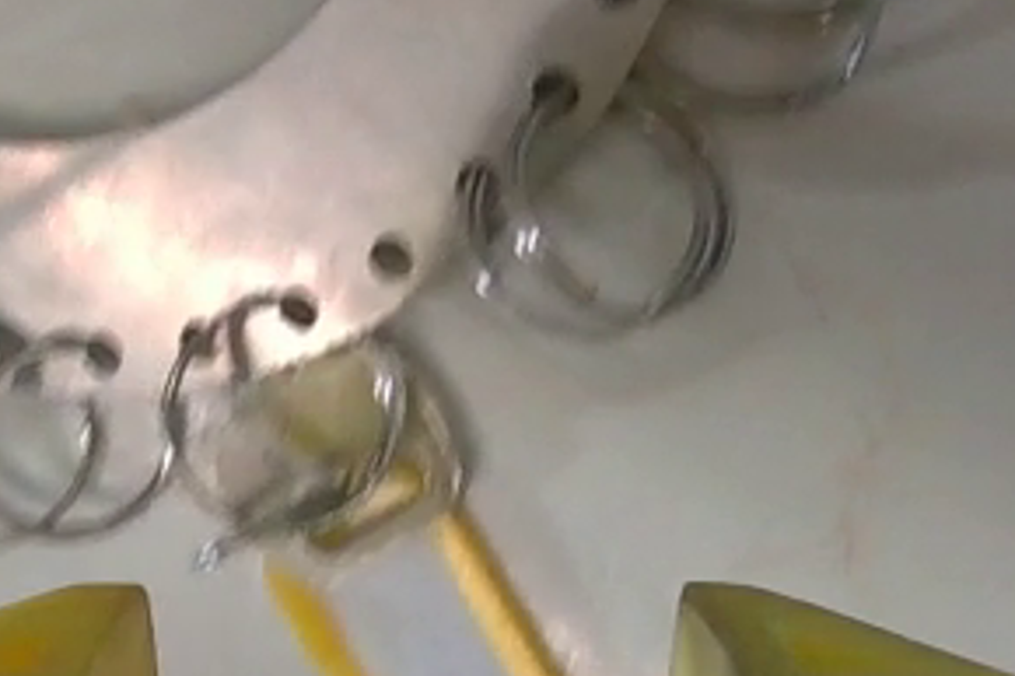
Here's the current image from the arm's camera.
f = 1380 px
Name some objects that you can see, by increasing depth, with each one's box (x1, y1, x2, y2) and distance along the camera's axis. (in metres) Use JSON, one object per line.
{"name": "silver key ring", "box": [462, 84, 735, 340], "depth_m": 0.133}
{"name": "silver key ring", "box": [298, 333, 469, 567], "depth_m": 0.139}
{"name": "silver key ring", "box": [182, 336, 413, 571], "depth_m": 0.141}

